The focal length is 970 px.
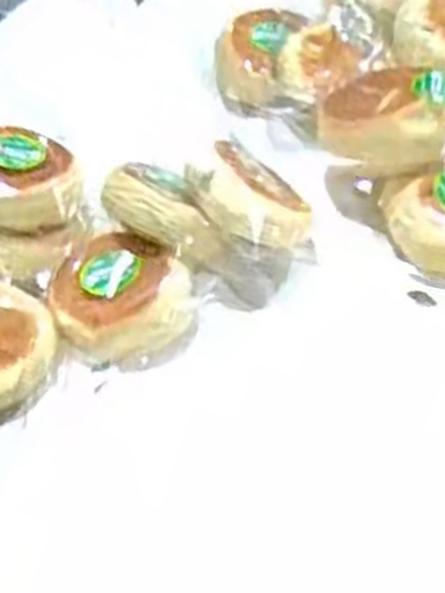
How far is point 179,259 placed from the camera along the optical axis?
61.0 cm

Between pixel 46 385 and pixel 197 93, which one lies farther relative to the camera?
pixel 197 93

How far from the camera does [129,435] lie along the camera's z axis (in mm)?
574

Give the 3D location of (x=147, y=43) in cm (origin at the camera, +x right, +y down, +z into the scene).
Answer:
(-6.2, -20.5, 81.6)

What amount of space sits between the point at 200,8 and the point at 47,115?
183mm

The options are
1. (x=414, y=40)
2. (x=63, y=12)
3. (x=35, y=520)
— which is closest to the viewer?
(x=35, y=520)

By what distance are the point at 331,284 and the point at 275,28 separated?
0.230 meters

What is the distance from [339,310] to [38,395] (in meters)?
0.198

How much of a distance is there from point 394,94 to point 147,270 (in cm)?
20.7

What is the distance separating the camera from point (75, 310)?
599 millimetres

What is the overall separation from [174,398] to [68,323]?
80 mm

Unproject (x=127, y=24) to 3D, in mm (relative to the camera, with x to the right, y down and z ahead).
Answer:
(-81, -229, 846)

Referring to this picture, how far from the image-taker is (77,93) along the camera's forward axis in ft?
2.547

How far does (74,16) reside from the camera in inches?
34.13

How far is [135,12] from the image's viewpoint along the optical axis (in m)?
0.860

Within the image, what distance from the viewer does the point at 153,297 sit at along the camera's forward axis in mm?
607

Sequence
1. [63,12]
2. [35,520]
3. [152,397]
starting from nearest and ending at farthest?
[35,520], [152,397], [63,12]

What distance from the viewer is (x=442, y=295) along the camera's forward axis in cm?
63.0

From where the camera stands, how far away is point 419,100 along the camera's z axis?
657 millimetres

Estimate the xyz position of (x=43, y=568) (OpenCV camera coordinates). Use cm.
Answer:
(-9.9, 14.9, 51.6)

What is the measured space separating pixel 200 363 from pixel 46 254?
0.387ft

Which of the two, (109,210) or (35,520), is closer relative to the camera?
(35,520)

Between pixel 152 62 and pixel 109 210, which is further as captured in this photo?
pixel 152 62
